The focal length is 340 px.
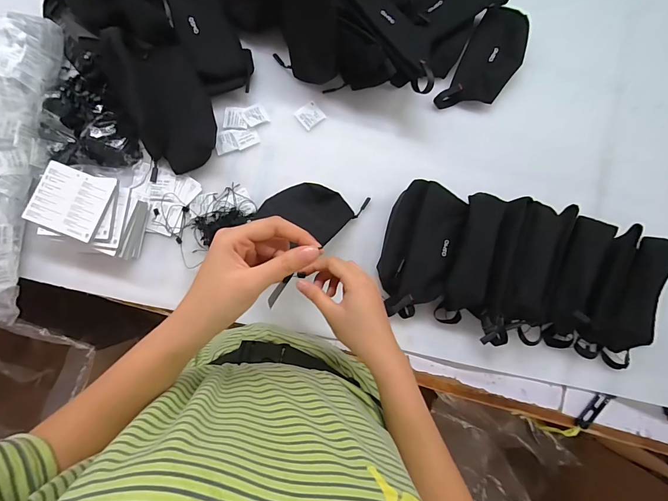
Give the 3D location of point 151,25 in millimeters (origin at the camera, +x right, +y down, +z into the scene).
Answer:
(-286, -353, 523)

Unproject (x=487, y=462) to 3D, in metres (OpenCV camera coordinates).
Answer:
(0.439, 0.605, 0.995)

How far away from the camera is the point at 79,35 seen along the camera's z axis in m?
0.542

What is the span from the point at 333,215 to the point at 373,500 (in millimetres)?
387

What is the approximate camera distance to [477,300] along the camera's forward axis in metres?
0.502

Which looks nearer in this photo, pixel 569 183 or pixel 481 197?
pixel 481 197

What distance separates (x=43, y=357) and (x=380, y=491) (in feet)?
3.794

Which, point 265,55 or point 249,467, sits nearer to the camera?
point 249,467

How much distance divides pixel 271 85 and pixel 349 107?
14.1 centimetres

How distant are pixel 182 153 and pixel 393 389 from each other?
1.521 feet

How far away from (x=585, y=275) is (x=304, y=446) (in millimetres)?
485

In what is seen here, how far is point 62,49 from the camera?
1.820 feet

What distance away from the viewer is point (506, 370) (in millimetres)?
558

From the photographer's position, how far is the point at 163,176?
550 mm

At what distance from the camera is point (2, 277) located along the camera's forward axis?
1.634 feet

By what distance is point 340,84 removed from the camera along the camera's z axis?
58.9cm

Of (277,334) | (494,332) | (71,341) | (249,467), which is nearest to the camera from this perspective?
(249,467)

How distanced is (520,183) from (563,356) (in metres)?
0.301

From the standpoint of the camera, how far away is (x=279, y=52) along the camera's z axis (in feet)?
1.938

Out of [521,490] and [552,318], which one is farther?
[521,490]

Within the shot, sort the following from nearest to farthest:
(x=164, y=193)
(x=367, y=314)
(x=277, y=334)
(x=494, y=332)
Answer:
(x=367, y=314)
(x=277, y=334)
(x=494, y=332)
(x=164, y=193)

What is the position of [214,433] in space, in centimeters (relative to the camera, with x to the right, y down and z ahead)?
(-8.1, 12.4, 23.4)

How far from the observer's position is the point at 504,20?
1.953 ft
